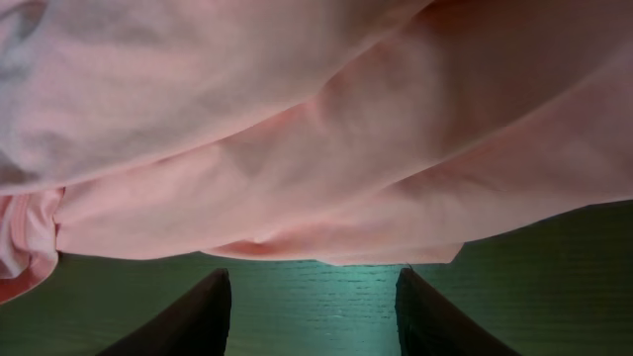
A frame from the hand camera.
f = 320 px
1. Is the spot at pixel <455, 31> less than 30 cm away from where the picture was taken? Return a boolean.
true
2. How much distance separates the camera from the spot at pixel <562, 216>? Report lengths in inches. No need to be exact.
6 in
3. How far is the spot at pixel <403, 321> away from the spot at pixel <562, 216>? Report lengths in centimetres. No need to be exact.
12 cm
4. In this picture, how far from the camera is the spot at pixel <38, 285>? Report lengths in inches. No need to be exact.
11 in
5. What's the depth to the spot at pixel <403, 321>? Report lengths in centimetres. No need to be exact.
9 cm
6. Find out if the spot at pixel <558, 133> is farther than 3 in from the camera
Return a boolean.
true
